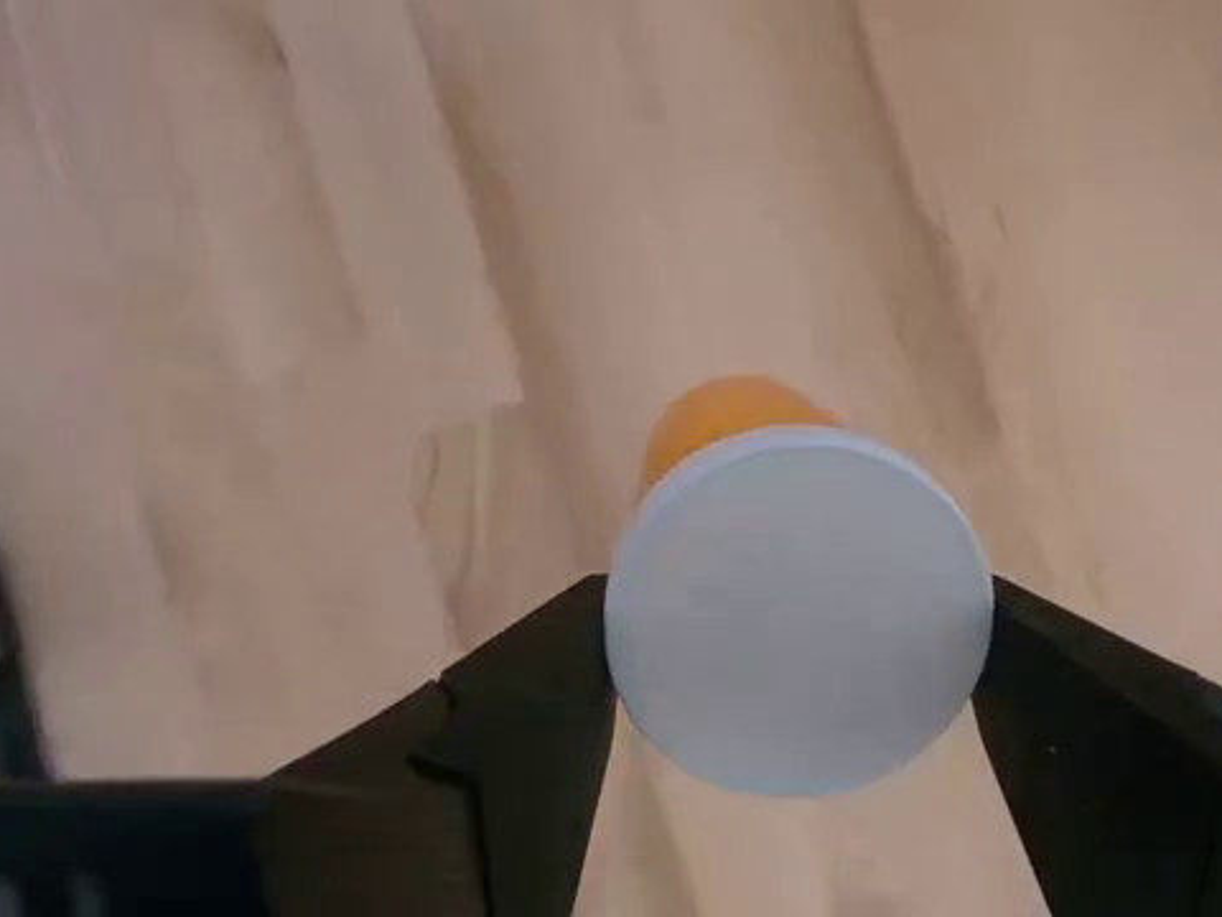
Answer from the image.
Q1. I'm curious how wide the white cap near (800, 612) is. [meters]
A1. 0.042 m

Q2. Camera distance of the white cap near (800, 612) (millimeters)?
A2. 87 mm

